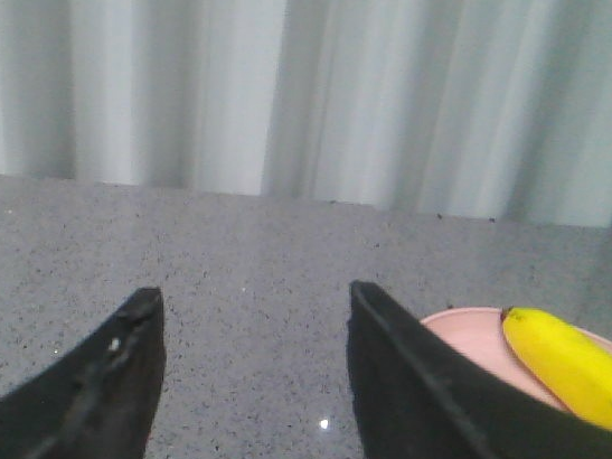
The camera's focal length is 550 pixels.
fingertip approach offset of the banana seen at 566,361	203 mm.
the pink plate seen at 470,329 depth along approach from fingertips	260 mm.
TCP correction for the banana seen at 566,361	207 mm to the right and 160 mm down.
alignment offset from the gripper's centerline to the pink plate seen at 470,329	168 mm to the right and 174 mm down.
